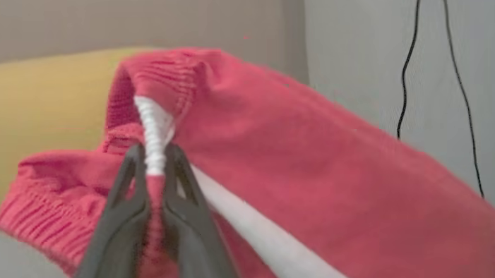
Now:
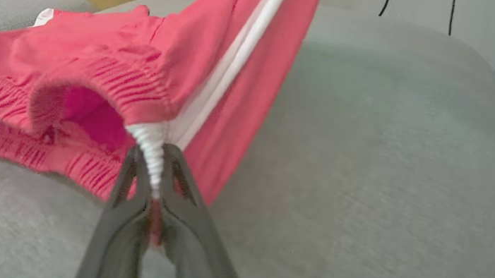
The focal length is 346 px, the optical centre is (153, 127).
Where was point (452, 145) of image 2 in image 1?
out of view
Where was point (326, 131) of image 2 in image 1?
out of view
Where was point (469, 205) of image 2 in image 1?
out of view
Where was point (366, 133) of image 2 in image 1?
out of view
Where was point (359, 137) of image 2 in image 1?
out of view
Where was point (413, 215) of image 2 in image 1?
out of view
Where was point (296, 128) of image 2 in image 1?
out of view
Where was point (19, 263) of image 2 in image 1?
out of view
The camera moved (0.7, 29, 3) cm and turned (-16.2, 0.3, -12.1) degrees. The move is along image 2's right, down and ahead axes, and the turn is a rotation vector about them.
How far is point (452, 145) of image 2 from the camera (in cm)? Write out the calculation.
Same point in image 1: out of view, so can't triangulate
Depth ≈ 23.2 cm
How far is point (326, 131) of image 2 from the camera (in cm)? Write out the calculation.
Same point in image 1: out of view, so can't triangulate
Depth ≈ 22.8 cm
